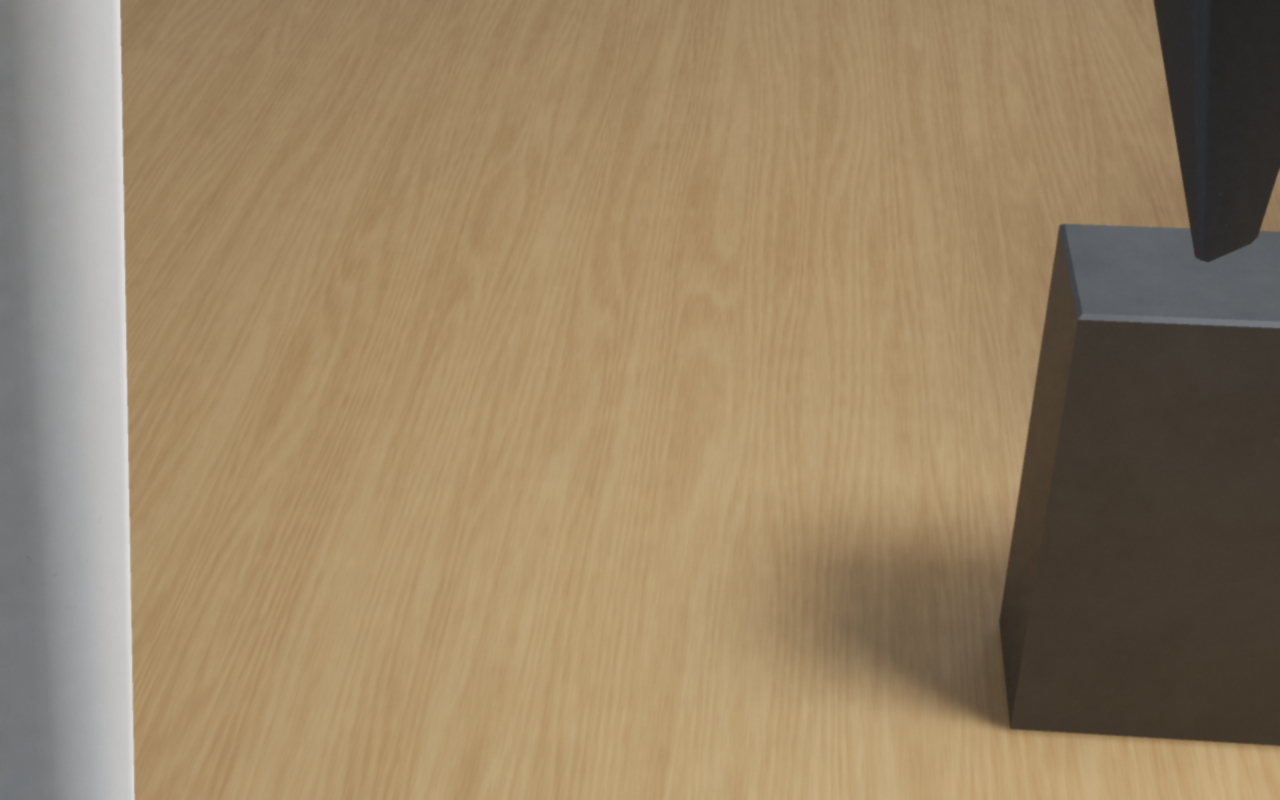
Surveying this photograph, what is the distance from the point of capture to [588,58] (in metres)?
3.15

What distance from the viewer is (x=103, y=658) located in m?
0.29

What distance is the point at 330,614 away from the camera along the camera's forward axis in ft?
6.42

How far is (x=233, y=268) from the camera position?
8.423ft

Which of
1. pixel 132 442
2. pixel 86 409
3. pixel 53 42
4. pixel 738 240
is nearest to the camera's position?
pixel 53 42

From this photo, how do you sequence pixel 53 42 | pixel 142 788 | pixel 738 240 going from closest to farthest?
pixel 53 42 < pixel 142 788 < pixel 738 240

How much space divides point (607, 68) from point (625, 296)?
0.77 meters

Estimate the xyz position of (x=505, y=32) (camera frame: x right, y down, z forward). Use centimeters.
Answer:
(-25.6, -69.8, 324.3)

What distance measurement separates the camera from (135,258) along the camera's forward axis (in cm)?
259.5

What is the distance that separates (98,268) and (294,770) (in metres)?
1.60

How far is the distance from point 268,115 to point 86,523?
2.81 metres

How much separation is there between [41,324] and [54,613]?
5.4 cm

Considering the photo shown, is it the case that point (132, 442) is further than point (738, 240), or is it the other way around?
point (738, 240)

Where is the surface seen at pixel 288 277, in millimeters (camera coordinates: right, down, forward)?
(-524, -183, 2545)

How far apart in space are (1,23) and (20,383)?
54mm

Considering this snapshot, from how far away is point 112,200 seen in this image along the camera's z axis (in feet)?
0.80

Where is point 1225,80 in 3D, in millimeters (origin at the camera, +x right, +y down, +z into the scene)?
(115, -62, 334)

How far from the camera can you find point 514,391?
2.30 metres

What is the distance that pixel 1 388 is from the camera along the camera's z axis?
242mm

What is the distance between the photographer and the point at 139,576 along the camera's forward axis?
201.2 centimetres

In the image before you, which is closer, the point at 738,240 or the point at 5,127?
the point at 5,127

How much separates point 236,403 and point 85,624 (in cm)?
206.3

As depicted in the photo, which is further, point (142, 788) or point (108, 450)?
point (142, 788)
